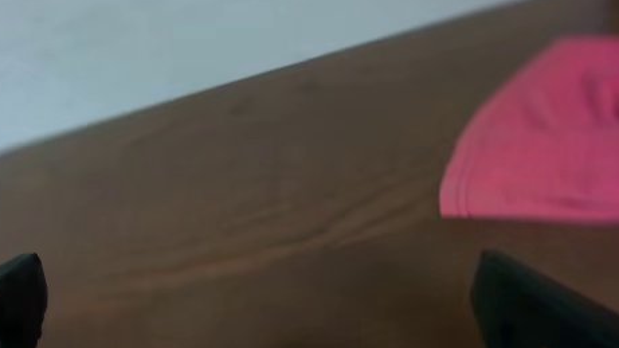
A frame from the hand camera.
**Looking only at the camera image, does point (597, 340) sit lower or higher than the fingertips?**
lower

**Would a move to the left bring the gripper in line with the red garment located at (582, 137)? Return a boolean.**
false

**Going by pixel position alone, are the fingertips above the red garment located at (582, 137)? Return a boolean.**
false

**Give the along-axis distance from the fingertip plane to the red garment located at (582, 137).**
approximately 23.5 centimeters

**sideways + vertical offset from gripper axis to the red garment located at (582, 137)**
right 25.5 centimeters, down 7.6 centimeters

